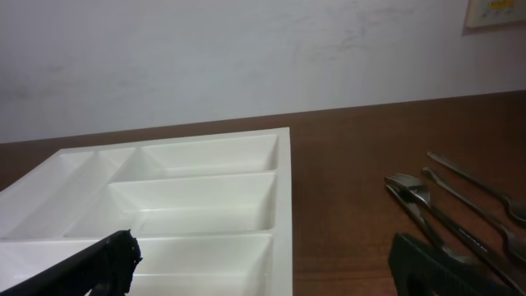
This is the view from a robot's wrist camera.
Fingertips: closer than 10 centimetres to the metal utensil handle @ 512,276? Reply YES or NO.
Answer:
NO.
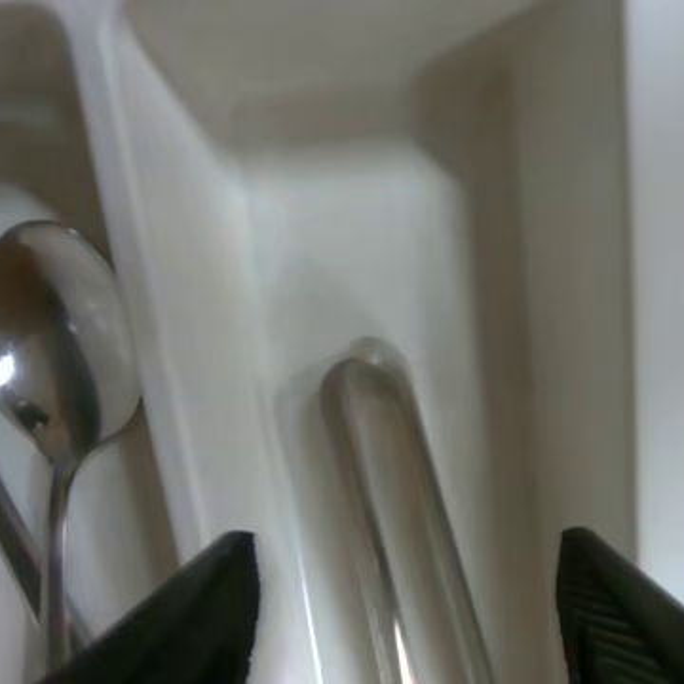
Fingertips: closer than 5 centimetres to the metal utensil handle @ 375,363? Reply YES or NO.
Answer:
NO.
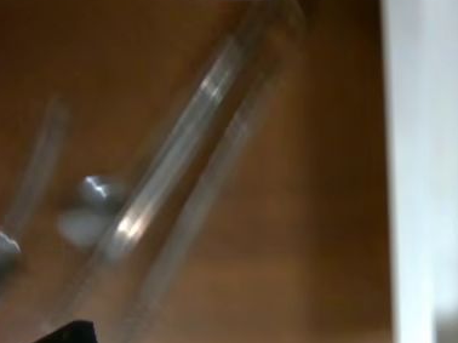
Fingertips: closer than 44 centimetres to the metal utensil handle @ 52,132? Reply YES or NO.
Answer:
YES.
